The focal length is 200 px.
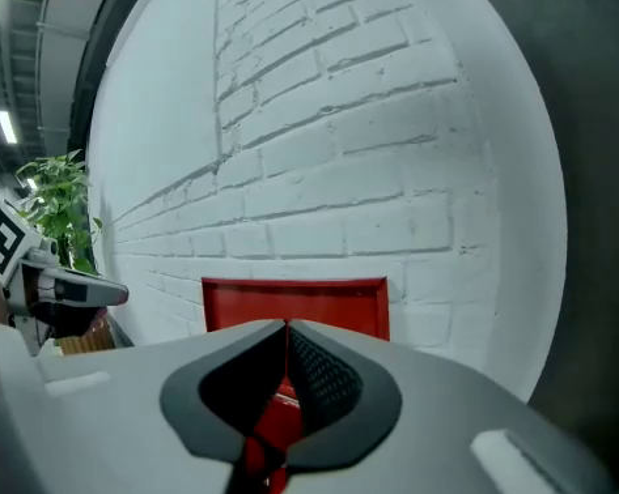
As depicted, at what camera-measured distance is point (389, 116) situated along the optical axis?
0.196 m

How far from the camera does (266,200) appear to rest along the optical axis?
296 millimetres

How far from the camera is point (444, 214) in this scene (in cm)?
19.4

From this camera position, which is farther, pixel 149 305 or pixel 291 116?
pixel 149 305

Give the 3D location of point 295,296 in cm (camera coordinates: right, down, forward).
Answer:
(-2.1, 7.5, 30.0)

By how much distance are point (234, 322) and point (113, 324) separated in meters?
2.203

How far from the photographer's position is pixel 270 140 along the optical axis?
27.2 centimetres

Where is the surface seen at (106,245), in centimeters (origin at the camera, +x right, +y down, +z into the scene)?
(-148.9, 2.8, 103.7)

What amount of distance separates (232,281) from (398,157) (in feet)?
1.119

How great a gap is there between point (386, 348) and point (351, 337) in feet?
0.059

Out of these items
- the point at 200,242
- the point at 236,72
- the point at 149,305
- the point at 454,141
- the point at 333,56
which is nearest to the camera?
the point at 454,141

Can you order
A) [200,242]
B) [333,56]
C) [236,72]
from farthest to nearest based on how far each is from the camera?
[200,242] → [236,72] → [333,56]

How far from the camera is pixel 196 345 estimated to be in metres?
0.073

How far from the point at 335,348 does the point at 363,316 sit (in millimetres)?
187

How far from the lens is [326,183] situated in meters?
0.248

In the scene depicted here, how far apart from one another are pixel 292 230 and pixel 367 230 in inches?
4.17

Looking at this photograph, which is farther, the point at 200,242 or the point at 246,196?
the point at 200,242

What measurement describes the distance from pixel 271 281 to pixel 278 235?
0.077 meters

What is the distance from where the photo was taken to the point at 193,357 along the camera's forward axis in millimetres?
65

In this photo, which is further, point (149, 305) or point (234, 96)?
point (149, 305)

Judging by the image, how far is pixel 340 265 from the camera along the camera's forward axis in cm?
26.2

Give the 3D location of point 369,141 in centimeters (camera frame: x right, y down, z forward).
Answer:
(7.4, -12.3, 21.2)

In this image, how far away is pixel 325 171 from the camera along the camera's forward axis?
24.5 centimetres
